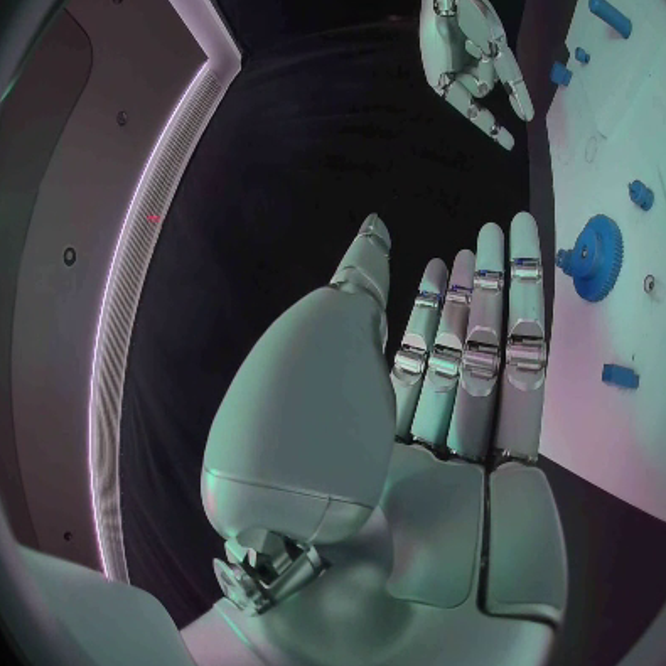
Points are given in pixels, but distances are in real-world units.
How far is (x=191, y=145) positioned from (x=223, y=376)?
119.6cm

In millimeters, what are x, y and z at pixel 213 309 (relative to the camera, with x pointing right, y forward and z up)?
(-411, 734, 58)

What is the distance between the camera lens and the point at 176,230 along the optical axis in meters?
0.962

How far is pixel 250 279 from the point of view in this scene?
2.233 ft

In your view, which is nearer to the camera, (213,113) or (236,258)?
(236,258)

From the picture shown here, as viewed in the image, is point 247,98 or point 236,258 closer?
point 236,258

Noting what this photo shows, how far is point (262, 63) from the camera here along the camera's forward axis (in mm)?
996

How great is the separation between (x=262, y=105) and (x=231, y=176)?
352 millimetres

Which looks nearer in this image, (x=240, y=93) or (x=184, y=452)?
(x=184, y=452)

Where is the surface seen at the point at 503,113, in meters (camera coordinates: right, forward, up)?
(0.477, 0.412, 0.503)

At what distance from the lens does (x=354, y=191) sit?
57.6 centimetres

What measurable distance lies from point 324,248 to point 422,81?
58.0cm

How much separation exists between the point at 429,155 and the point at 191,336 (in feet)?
2.972

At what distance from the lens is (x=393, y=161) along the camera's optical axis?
21.31 inches

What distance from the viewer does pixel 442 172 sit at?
0.480 metres

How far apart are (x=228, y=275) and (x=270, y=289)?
0.200m

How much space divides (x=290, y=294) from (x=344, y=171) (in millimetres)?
326

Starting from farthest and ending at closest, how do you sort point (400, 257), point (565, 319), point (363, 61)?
point (363, 61) > point (400, 257) > point (565, 319)

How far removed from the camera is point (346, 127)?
0.625m

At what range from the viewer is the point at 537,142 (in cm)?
21.3

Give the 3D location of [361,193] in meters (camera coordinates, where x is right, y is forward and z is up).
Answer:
(0.072, 0.568, 0.301)

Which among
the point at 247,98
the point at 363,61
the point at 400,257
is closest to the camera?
the point at 400,257

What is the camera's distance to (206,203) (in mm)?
874
